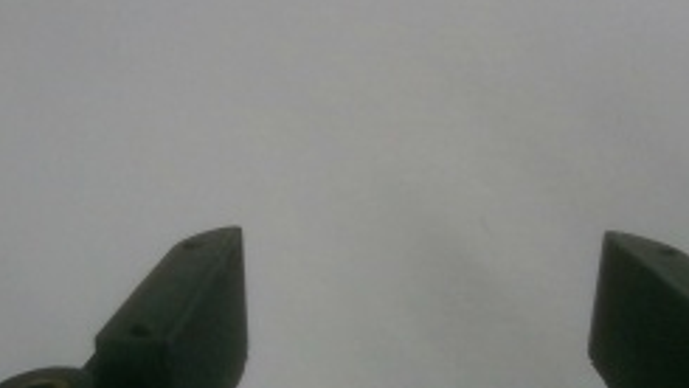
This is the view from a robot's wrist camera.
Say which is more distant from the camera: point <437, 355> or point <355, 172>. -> point <355, 172>
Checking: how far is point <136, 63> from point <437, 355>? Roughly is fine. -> 156mm
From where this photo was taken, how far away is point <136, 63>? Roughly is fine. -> 238mm
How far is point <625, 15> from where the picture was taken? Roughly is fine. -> 227mm
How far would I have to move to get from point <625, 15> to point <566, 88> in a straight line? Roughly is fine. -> 40mm
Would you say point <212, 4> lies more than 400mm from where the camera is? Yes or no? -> no
